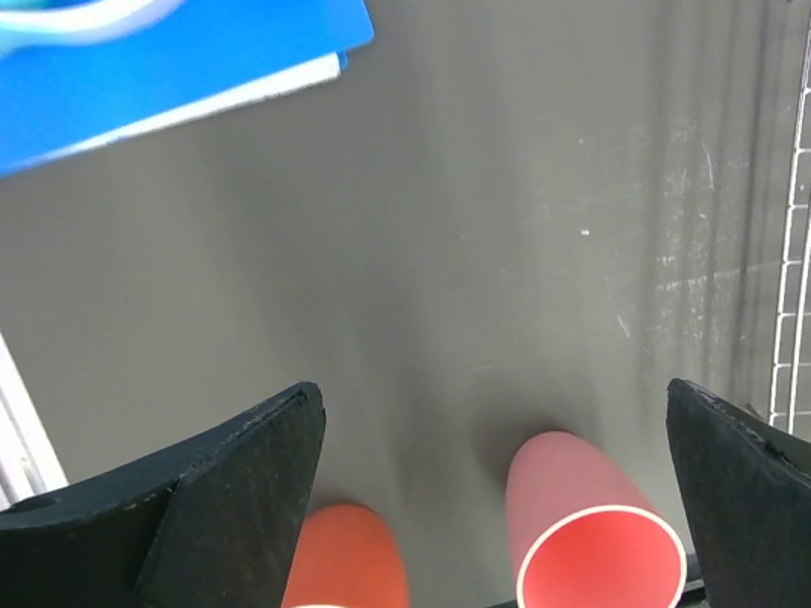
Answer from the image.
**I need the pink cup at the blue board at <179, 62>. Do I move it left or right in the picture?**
left

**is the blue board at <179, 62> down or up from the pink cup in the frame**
up

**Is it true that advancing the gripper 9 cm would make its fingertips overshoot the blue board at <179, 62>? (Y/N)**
N

